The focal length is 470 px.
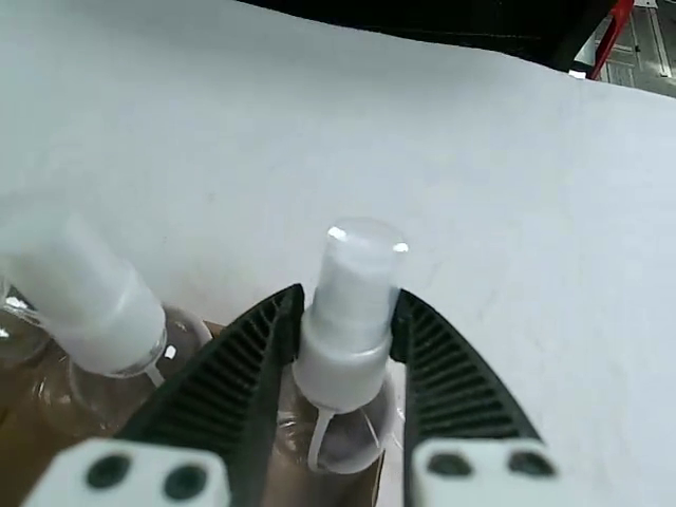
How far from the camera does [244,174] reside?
273 millimetres

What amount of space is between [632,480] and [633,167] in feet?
0.619

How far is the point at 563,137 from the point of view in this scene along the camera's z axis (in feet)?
1.016

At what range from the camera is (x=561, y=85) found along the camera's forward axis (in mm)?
335

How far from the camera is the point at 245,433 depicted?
0.090 m

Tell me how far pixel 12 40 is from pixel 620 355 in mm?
411

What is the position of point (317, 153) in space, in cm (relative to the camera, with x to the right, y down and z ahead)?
(-1.8, -6.0, 28.6)

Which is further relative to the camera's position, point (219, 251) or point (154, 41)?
point (154, 41)

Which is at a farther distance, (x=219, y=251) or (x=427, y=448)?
(x=219, y=251)

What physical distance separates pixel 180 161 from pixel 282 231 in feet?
0.249

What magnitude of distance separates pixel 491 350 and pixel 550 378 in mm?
30

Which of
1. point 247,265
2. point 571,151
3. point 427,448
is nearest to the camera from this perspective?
point 427,448

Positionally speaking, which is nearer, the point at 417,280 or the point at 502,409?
the point at 502,409

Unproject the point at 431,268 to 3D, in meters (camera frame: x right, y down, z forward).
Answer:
(0.045, 0.008, 0.252)

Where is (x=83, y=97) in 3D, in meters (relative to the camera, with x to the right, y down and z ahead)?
(-0.161, -0.095, 0.291)

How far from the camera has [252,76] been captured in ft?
1.029

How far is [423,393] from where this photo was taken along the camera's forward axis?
3.87 inches

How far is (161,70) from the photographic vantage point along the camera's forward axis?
30.9 cm

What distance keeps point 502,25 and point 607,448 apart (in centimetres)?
36.7

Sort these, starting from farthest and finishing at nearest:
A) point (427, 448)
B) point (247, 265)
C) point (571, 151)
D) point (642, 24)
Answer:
point (642, 24) > point (571, 151) > point (247, 265) > point (427, 448)

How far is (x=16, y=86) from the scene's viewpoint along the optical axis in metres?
0.292

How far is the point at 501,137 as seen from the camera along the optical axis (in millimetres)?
305

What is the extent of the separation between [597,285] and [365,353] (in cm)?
18.1
